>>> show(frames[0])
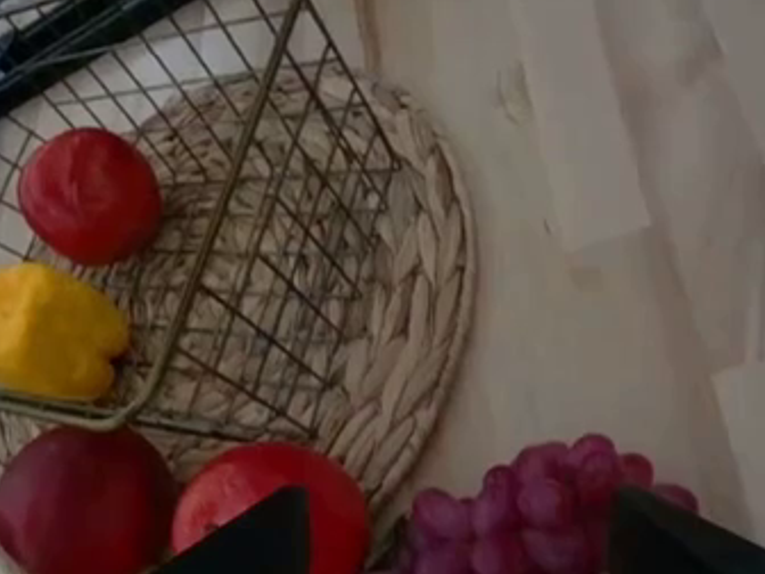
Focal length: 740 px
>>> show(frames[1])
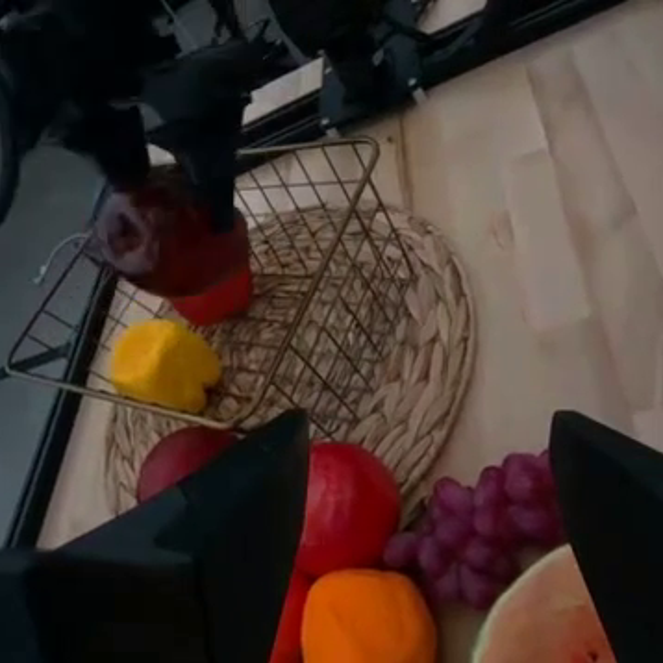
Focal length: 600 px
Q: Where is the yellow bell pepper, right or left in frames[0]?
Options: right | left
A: left
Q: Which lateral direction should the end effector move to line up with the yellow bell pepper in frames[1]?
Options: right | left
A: left
